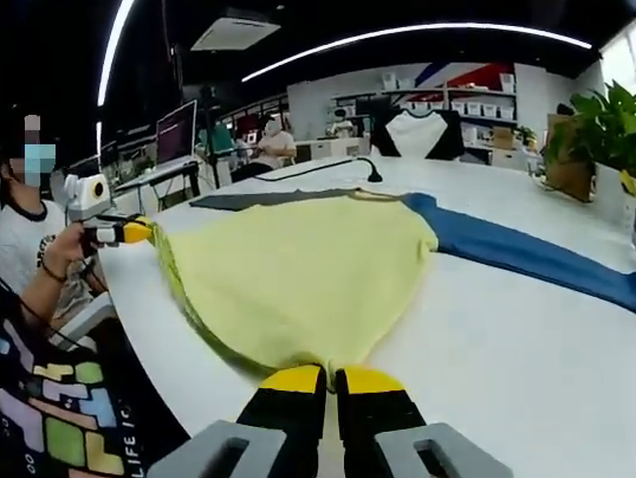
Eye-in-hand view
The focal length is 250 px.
| the garment at pixel x=299, y=277 camera range | 23.3cm |
| est. distance the point at x=125, y=240 to the garment at pixel x=299, y=277 | 27.9cm |
| the point at x=507, y=383 depth from viewpoint | 9.9cm |
| depth separation the point at x=519, y=310 to the point at x=125, y=240 | 14.0cm |
| measured depth of the point at x=403, y=224 | 32.9cm |
